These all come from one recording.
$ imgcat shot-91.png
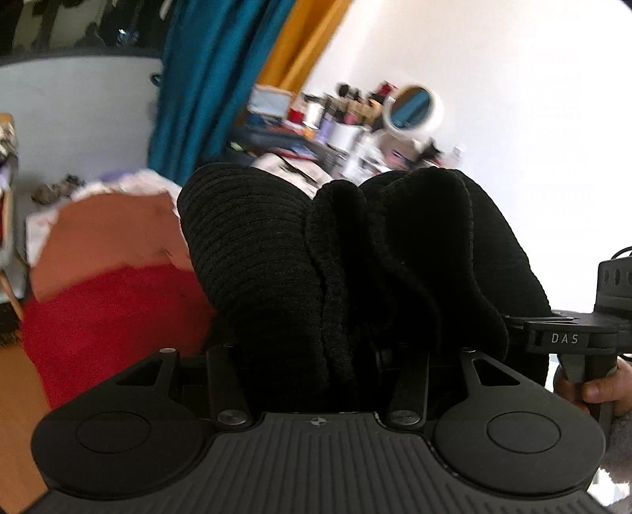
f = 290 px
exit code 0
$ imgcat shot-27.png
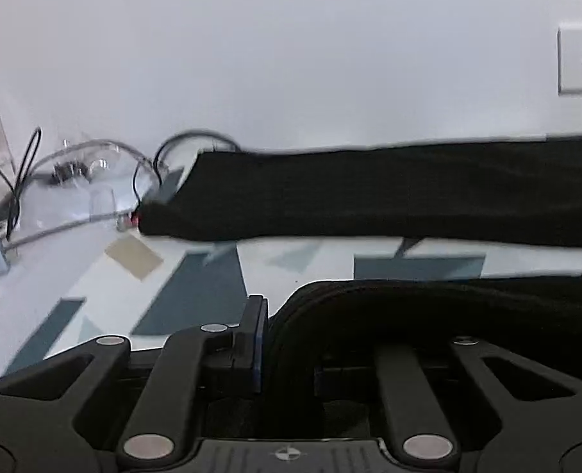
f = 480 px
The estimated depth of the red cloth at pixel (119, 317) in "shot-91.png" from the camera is 41.5cm.
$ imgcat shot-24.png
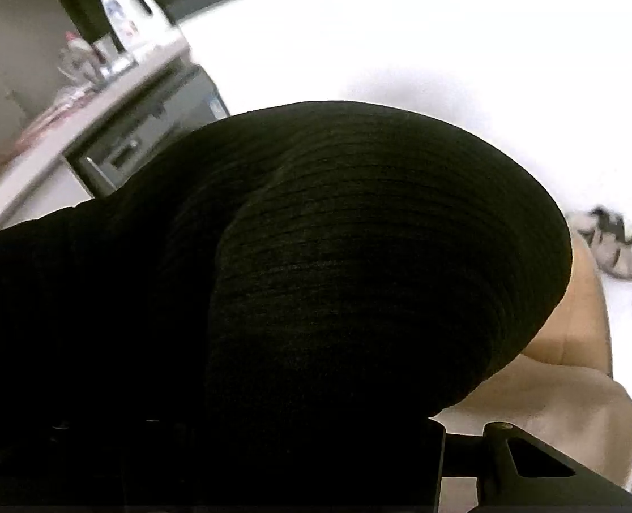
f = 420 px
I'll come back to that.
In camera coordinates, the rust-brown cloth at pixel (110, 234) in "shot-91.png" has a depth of 56.5cm.
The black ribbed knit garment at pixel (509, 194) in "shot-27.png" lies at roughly 44.9cm from the camera.
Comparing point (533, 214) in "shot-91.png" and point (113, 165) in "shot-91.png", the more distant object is point (113, 165) in "shot-91.png".
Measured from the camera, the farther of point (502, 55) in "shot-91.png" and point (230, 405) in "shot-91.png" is point (502, 55) in "shot-91.png".
